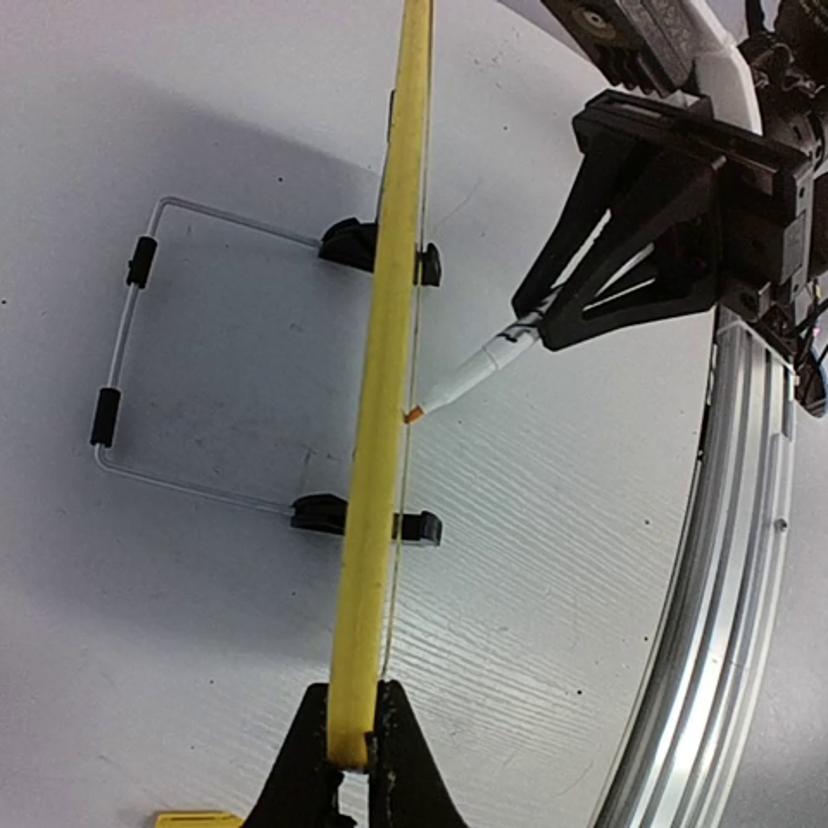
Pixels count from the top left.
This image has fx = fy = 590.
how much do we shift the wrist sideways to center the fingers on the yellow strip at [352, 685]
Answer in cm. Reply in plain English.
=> The lateral shift required before the jaws line up with the yellow strip at [352, 685] is 0.1 centimetres to the left.
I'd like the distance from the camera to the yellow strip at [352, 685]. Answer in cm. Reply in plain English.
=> The z-distance from the camera to the yellow strip at [352, 685] is 6.3 centimetres.
